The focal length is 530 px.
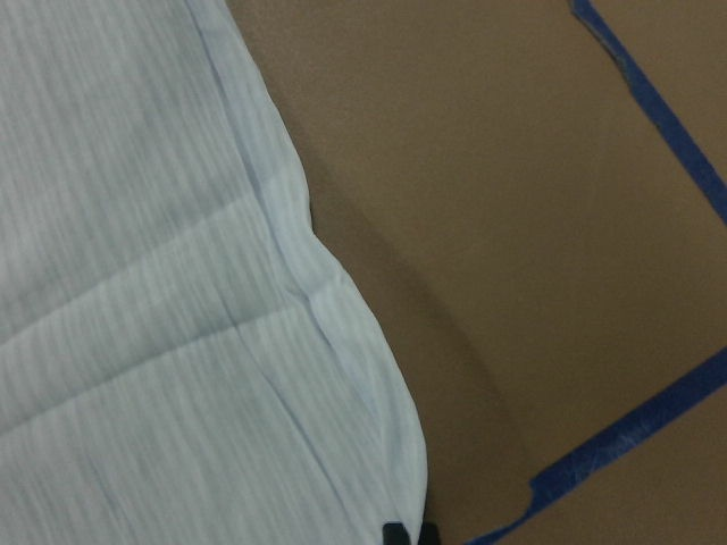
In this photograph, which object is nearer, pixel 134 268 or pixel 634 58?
pixel 134 268

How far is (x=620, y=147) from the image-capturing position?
20.0cm

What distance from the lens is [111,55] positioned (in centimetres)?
19.7

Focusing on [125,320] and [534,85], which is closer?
[125,320]

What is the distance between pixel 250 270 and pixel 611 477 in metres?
0.14

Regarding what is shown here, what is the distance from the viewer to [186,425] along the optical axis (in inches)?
6.71

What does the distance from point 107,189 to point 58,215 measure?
19 mm

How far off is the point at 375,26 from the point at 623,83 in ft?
0.33

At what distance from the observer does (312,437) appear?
0.17 m

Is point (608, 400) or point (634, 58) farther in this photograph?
point (634, 58)

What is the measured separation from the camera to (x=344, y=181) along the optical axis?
0.19 metres

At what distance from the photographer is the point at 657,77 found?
0.21 m

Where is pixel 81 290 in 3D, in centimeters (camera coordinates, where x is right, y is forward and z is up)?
(-9.7, 17.9, -0.7)

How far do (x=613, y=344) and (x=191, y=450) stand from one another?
14.7cm

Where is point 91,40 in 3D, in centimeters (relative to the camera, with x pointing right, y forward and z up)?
(-10.4, 19.8, 8.7)

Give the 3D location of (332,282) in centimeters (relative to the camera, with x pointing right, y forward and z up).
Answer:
(-1.1, 18.0, -0.4)

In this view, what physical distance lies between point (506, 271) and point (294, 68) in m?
0.11

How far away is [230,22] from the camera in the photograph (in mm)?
202

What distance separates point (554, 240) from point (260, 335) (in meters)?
0.11

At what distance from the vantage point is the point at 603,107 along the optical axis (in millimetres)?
203

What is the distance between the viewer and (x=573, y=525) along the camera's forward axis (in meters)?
0.17
